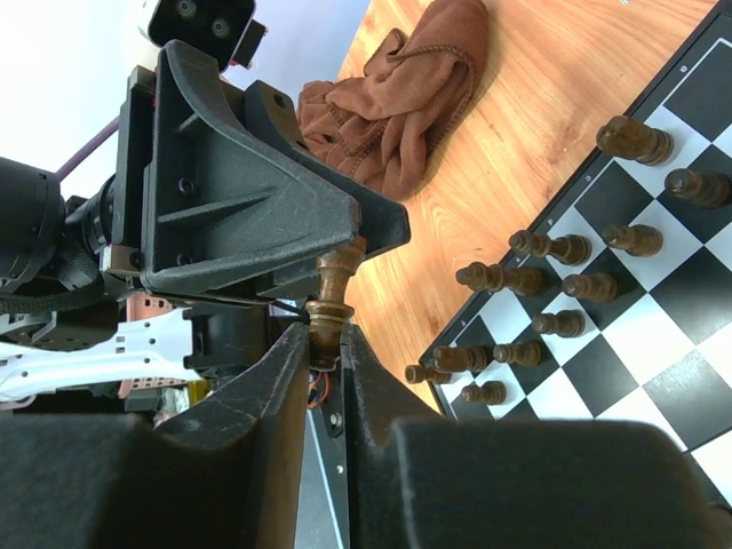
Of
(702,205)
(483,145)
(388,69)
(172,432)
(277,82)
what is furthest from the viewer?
(277,82)

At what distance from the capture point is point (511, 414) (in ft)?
0.998

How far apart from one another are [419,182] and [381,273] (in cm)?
9.9

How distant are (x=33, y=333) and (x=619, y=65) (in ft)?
1.241

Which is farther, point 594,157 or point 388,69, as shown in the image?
point 388,69

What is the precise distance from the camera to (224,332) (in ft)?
1.495

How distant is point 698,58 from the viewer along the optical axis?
0.739ft

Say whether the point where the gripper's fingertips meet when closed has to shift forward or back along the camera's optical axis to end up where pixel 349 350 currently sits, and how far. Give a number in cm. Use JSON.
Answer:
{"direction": "back", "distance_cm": 3.2}

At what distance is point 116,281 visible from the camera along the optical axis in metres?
0.243

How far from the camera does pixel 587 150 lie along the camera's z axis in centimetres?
28.9

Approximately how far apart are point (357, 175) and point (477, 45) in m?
0.144

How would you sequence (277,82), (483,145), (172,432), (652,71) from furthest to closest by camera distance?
(277,82), (483,145), (652,71), (172,432)

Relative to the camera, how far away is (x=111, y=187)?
0.707ft

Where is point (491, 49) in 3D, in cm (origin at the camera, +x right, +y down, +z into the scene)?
(9.2, -16.5, 36.2)

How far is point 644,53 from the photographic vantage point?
0.864ft

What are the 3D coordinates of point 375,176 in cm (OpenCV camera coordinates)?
(0.8, -8.7, 44.0)

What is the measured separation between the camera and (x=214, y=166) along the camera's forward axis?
177 millimetres

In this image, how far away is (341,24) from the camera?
1.873 ft

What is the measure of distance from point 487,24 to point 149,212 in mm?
303

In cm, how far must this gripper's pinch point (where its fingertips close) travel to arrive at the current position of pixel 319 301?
1.3

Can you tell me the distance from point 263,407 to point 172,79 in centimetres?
15.5

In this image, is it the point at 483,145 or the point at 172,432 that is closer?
the point at 172,432

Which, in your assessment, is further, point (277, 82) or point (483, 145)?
point (277, 82)

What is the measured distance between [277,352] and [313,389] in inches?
17.67

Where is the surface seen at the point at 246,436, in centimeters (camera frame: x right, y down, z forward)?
(-1.6, 2.1, 6.4)

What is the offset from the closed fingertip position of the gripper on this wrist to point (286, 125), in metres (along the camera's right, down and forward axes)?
(-0.023, -0.084, 0.065)

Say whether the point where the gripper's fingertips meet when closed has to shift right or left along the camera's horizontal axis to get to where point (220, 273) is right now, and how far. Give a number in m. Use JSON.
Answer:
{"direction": "left", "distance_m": 0.037}
